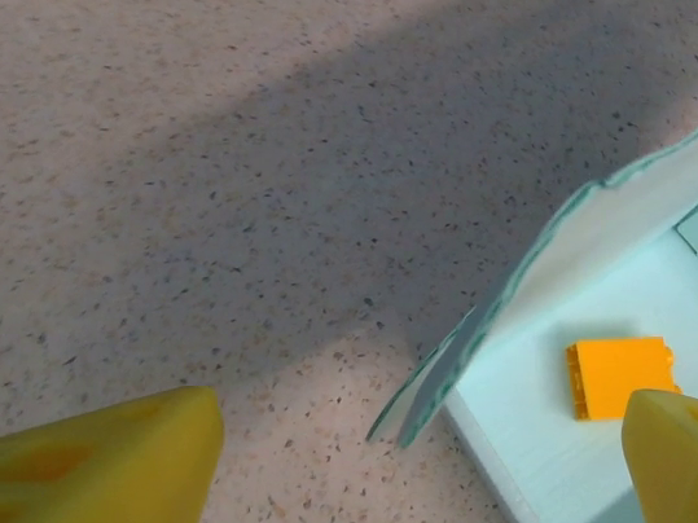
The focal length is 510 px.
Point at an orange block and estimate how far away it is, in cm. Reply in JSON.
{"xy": [617, 367], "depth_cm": 20.6}
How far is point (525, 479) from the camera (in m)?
0.20
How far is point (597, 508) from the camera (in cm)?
20.0
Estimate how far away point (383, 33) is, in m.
0.29
